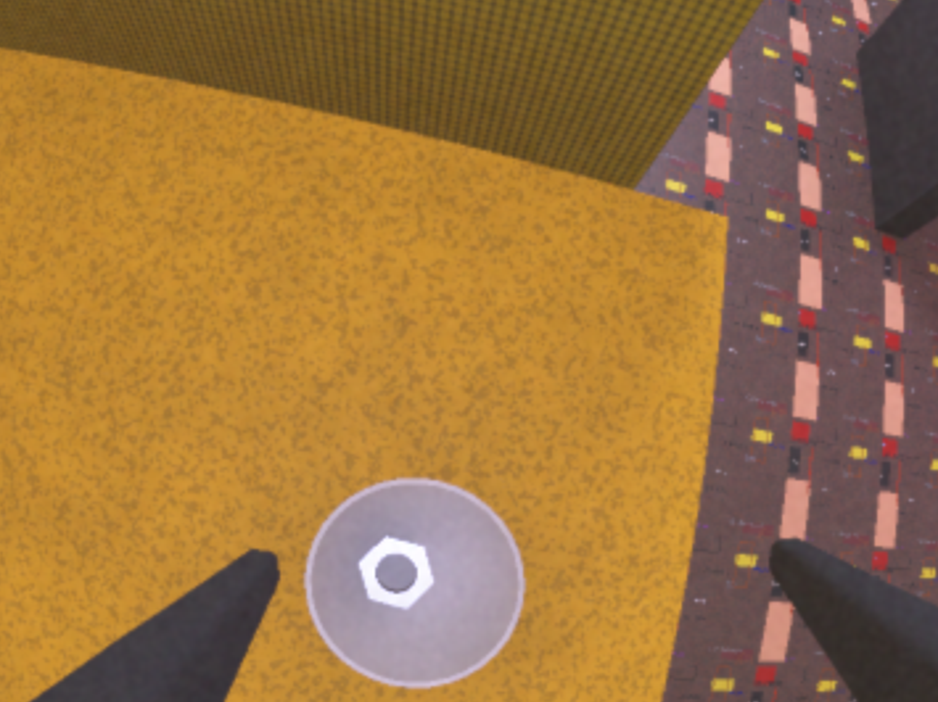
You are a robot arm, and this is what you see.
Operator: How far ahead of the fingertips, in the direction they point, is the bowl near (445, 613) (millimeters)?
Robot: Around 239 mm forward.
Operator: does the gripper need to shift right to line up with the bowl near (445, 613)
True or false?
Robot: False
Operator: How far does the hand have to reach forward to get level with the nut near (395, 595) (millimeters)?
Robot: 222 mm along the approach axis.
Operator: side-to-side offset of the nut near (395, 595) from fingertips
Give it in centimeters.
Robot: Should be 5.9 cm to the left.
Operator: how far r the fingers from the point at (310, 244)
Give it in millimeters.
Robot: The fingertips are 360 mm from the point at (310, 244).
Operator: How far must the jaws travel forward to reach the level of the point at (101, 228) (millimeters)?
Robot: Approx. 317 mm.
